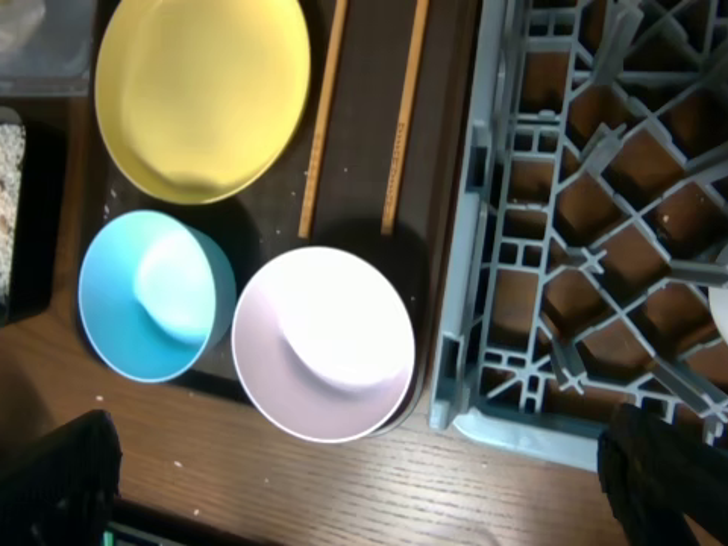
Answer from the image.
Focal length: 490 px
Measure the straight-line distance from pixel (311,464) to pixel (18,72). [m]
approx. 0.415 meters

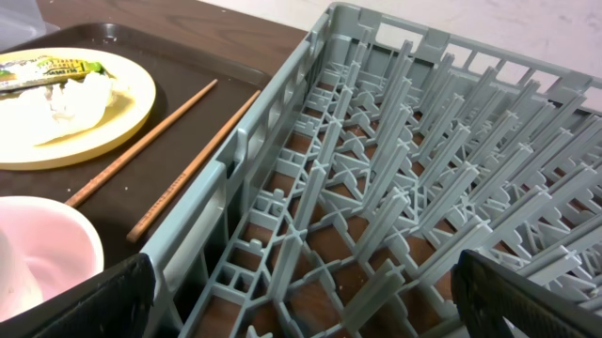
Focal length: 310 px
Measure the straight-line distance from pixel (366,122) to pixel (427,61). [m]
approx. 0.147 meters

